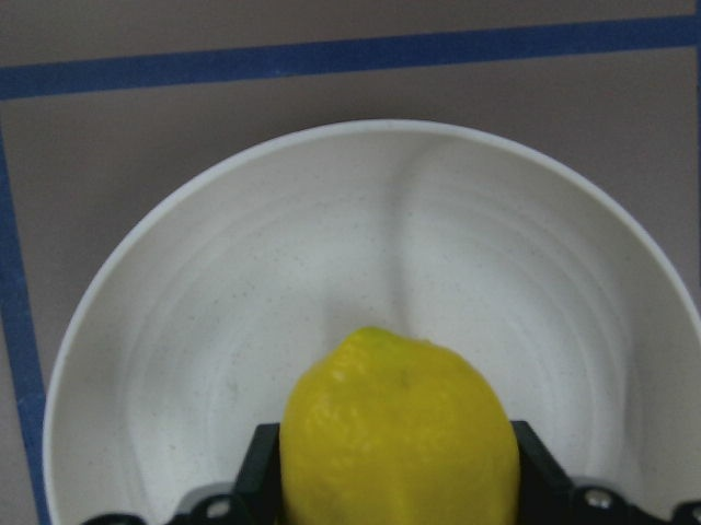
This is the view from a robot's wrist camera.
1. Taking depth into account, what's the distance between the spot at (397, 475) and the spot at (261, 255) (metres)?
It's about 0.077 metres.
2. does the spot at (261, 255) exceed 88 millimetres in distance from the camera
yes
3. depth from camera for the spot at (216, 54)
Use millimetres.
Maybe 158 millimetres.
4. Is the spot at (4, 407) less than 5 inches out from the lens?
no
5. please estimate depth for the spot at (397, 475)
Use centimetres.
That's 12.1 centimetres.
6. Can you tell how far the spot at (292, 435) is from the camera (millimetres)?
135 millimetres, roughly.
